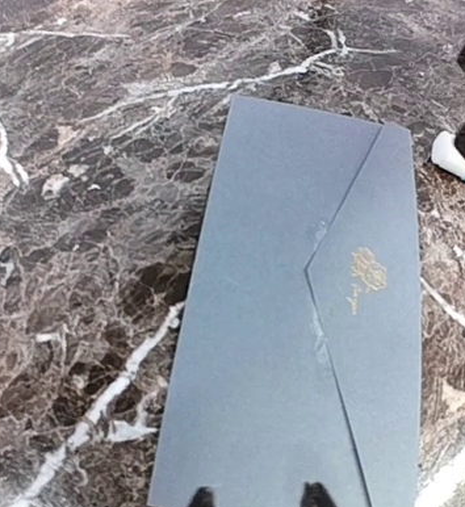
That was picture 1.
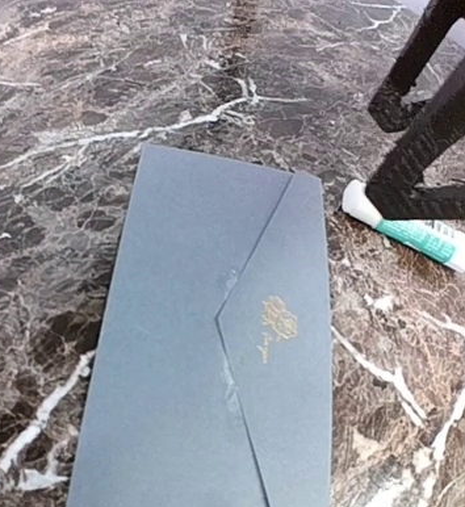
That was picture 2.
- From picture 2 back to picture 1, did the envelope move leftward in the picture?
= no
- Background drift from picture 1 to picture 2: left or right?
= left
